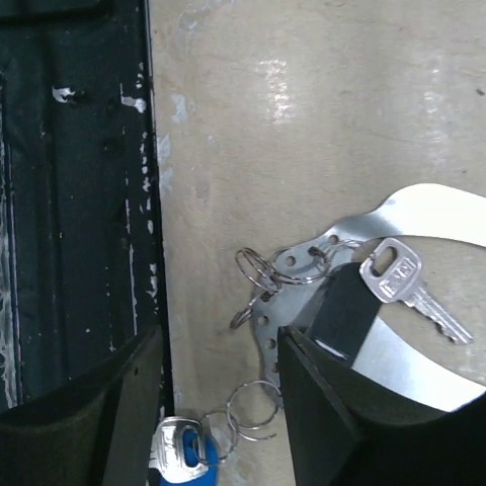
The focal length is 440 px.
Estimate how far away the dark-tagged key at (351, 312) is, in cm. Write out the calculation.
Physical size ≈ 2.1 cm
Edges: (324, 299), (371, 322)
Apparent size = √((371 − 324)² + (322 − 299)²) = 52 px
Distance from the camera = focal length × physical size ÷ apparent size = 440 × 2.1 ÷ 52 = 17.8 cm
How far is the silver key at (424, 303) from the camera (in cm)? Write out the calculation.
Physical size ≈ 5.1 cm
Edges: (373, 252), (465, 343)
Apparent size = √((465 − 373)² + (343 − 252)²) = 129 px
Distance from the camera = focal length × physical size ÷ apparent size = 440 × 5.1 ÷ 129 = 17.4 cm
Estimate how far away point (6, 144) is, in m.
0.185
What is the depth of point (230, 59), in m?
0.187
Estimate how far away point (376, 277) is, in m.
0.177
